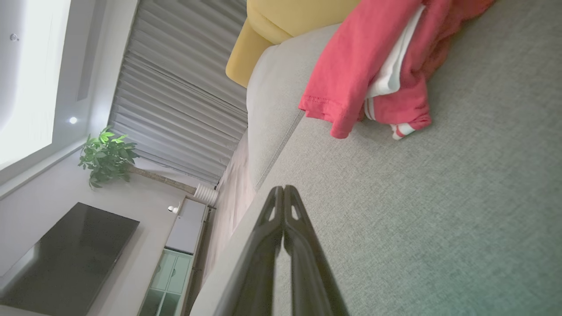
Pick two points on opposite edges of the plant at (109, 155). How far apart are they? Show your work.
Physical size ≈ 77.7 cm
Edge pixels: (96, 187), (117, 137)
Apparent size = √((117 - 96)² + (187 - 137)²) = 54 px
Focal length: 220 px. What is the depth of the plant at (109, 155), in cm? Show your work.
Depth = focal length × physical size / apparent size = 220 × 77.7 / 54 = 316.6 cm
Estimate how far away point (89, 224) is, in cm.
228.3
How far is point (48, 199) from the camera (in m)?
2.315
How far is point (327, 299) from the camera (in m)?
0.055
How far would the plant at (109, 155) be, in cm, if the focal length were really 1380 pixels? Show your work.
Depth = focal length × physical size / apparent size = 1380 × 77.7 / 54 = 1985.7 cm
